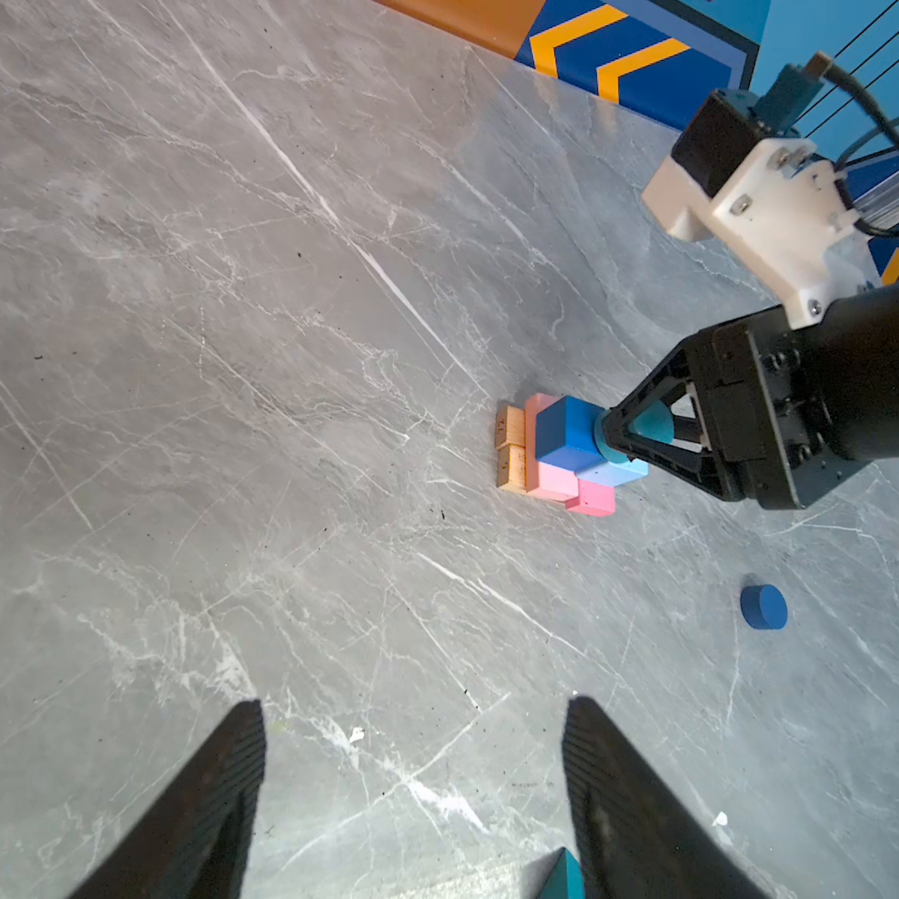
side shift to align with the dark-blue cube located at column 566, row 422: Right: 8.8 cm
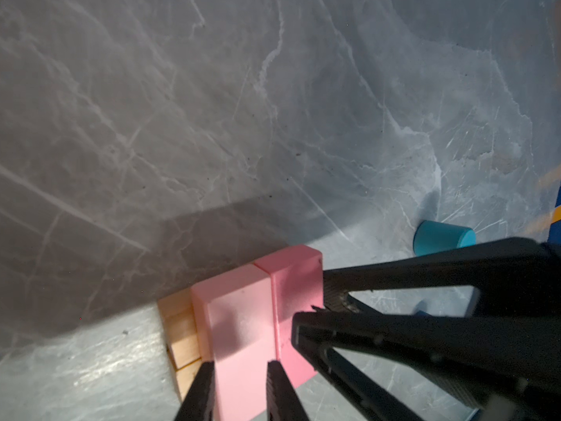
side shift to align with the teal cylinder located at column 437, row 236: Right: 15.2 cm
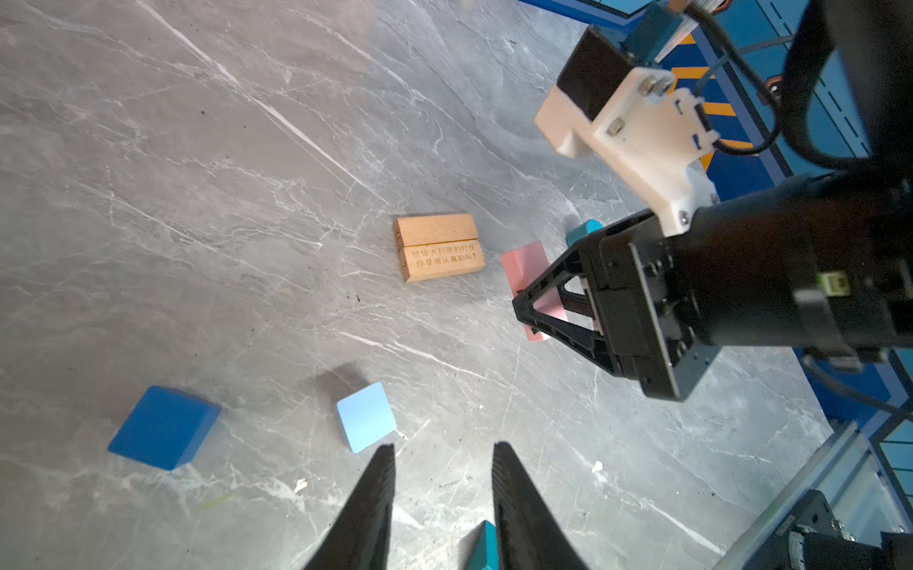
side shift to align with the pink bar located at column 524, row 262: Right: 5.7 cm
